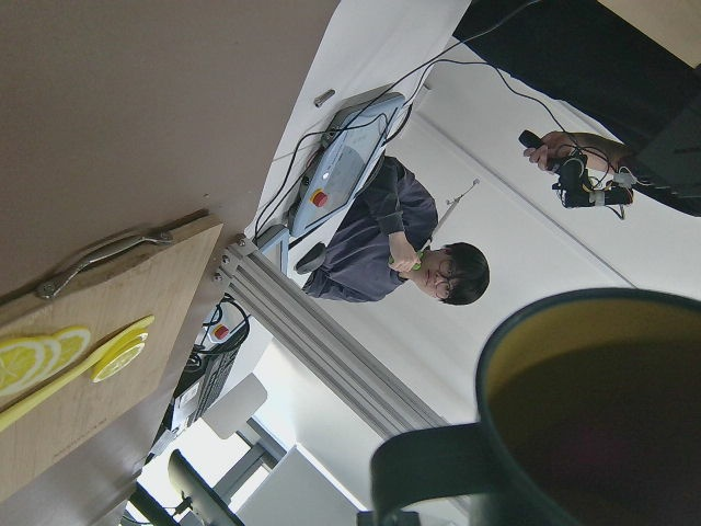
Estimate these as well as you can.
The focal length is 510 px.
When the spot at pixel 585,76 and the spot at pixel 41,412 are compared by camera distance, the farther is the spot at pixel 585,76.
Measured from the camera, the spot at pixel 597,479 is 0.167 m away.
From the look of it, the spot at pixel 500,415 is 0.153 m from the camera.
From the look of it, the spot at pixel 158,205 is 0.415 m from the camera.
When the spot at pixel 602,247 and the spot at pixel 698,41 are compared by camera distance, the farther is the spot at pixel 602,247.
